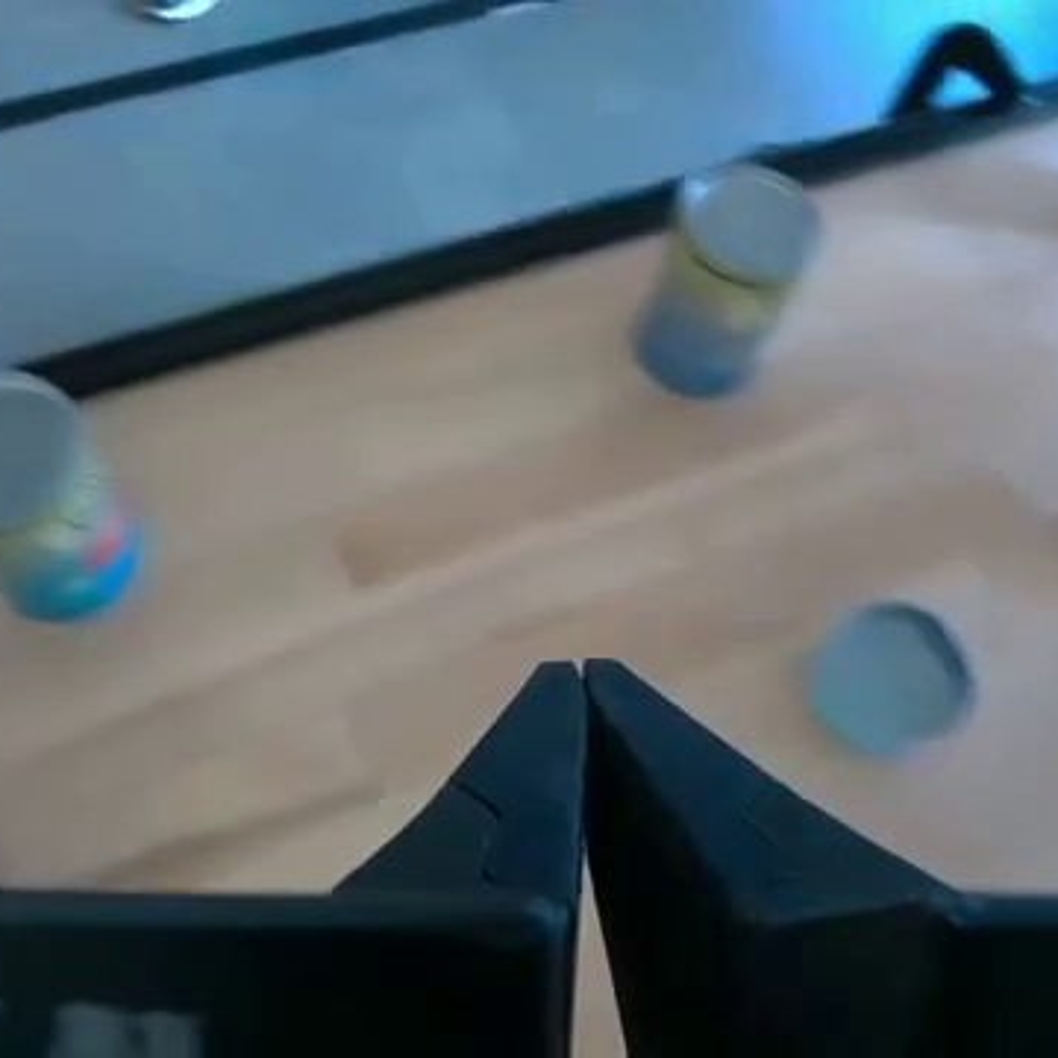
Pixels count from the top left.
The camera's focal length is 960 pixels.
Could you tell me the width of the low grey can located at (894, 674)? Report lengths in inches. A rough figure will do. about 3 inches
